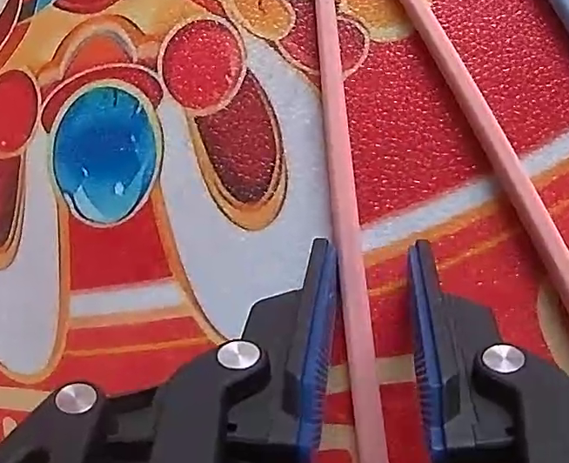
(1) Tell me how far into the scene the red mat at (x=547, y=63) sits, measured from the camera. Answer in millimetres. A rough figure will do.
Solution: Looks like 129 mm.
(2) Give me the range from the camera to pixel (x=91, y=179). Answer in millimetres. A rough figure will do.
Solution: Depth: 142 mm.
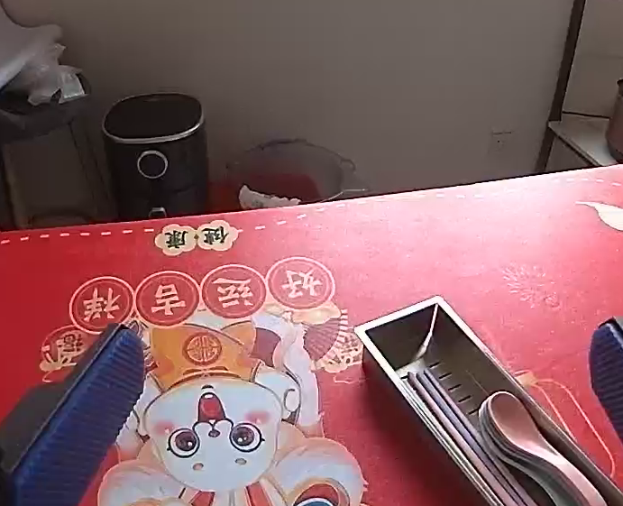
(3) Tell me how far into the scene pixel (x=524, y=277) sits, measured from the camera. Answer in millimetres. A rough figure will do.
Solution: Looks like 609 mm.
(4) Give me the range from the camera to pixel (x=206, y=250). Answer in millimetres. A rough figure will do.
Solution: Depth: 640 mm.
